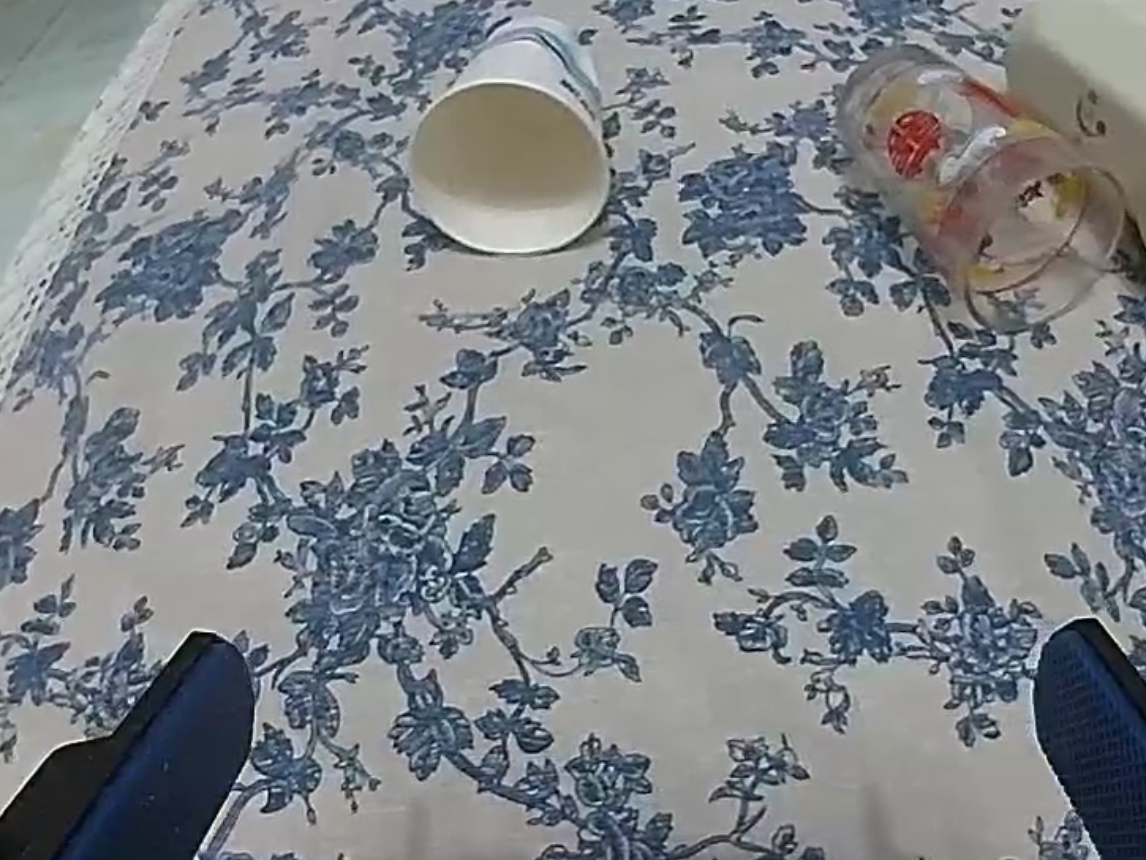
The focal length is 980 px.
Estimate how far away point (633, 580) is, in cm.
25.6
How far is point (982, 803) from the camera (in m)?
0.207
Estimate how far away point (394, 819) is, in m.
0.213
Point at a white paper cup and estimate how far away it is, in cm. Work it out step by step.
Position in the image: (509, 168)
Edges: (450, 85), (602, 206)
Apparent size = √((602 - 450)² + (206 - 85)²) = 194 px
Physical size ≈ 6.9 cm
Depth = focal length · physical size / apparent size = 980 · 6.9 / 194 = 34.9 cm
